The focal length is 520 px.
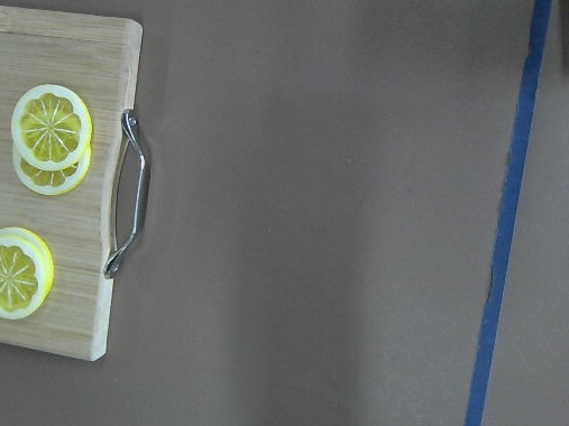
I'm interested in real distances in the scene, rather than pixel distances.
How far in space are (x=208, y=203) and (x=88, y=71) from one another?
0.126m

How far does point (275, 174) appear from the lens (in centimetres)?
36.5

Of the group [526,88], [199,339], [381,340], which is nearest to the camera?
[526,88]

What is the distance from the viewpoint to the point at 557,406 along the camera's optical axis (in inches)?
13.62

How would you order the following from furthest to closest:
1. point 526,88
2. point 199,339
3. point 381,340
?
point 199,339 → point 381,340 → point 526,88

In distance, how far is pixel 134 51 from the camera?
1.198ft

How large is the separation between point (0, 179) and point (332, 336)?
0.881 ft

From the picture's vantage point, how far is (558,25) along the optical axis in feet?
1.050

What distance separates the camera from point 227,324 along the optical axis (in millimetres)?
383

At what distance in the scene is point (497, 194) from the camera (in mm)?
338

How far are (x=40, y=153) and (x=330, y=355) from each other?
0.250 meters

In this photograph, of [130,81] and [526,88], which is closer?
[526,88]

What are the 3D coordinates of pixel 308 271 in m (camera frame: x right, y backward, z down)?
(0.017, -0.368, 0.041)

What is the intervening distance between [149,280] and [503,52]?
293 millimetres

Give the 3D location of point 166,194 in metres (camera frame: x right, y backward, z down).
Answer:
(-0.086, -0.381, -0.014)

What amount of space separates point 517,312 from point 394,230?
9.7 cm

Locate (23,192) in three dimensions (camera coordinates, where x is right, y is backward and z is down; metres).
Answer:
(-0.191, -0.386, -0.015)

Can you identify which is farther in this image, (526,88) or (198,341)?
(198,341)

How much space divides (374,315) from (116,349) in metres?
0.196

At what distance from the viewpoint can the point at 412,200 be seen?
1.146ft

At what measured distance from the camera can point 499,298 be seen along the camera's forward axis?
1.134ft

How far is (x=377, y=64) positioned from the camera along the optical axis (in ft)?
1.127

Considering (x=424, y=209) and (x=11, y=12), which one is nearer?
(x=424, y=209)
